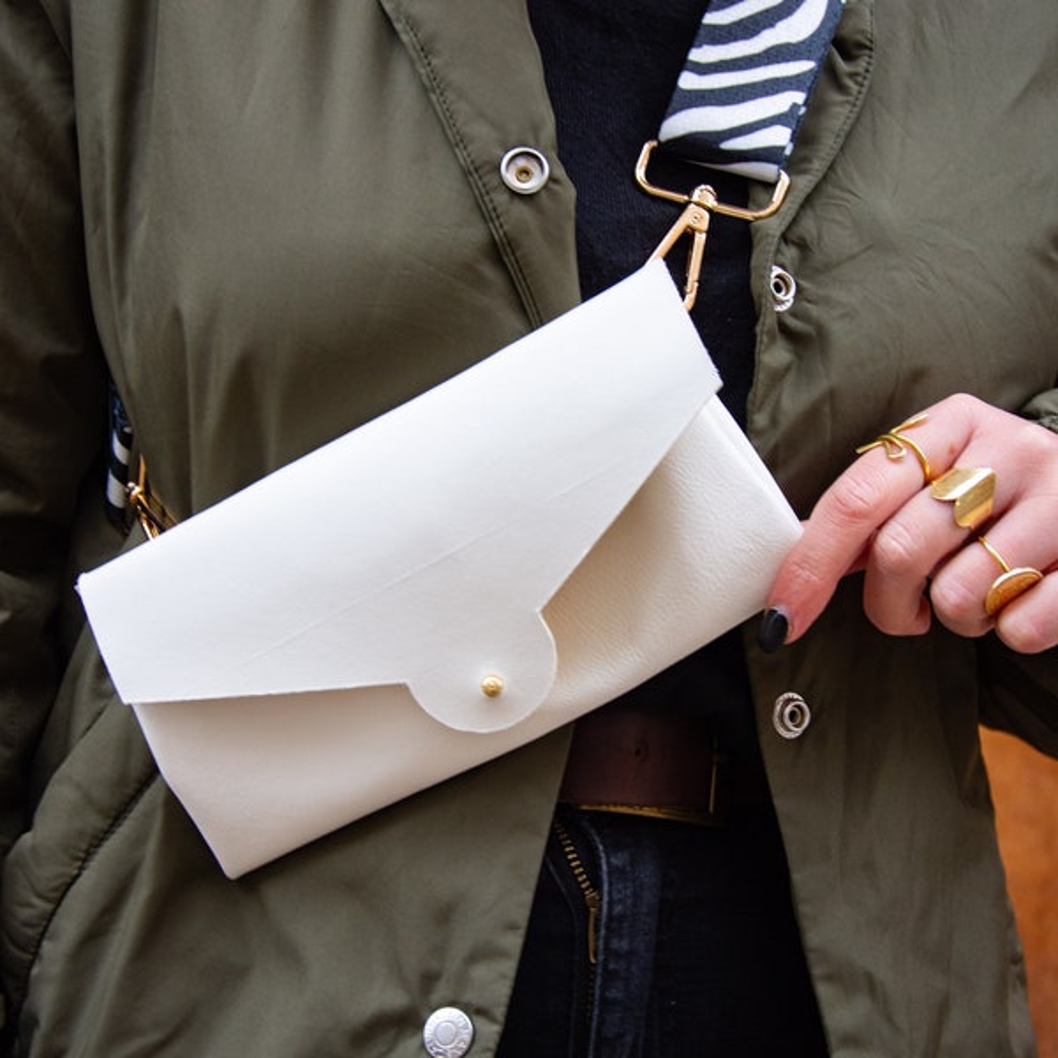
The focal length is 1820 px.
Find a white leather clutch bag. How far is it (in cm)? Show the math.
Pixel: (445, 579)
Opposite edges: (149, 737), (730, 420)
Size in the image = sqrt((730 - 149)**2 + (737 - 420)**2) = 662 px
Physical size ~ 19.5 cm
Depth = focal length * physical size / size in the image = 1820 * 19.5 / 662 = 53.6 cm
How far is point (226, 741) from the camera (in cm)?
54.8
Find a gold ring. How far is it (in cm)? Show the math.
Pixel: (1005, 581)
Opposite edges: (983, 536), (1005, 603)
Size in the image = sqrt((1005 - 983)**2 + (603 - 536)**2) = 71 px
Physical size ~ 2.1 cm
Depth = focal length * physical size / size in the image = 1820 * 2.1 / 71 = 53.8 cm
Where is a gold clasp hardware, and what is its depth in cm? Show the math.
Pixel: (699, 217)
Opposite edges: (637, 182), (776, 212)
Size in the image = sqrt((776 - 637)**2 + (212 - 182)**2) = 142 px
Physical size ~ 4.6 cm
Depth = focal length * physical size / size in the image = 1820 * 4.6 / 142 = 59.0 cm
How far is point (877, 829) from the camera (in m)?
0.60
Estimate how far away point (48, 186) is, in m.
0.58
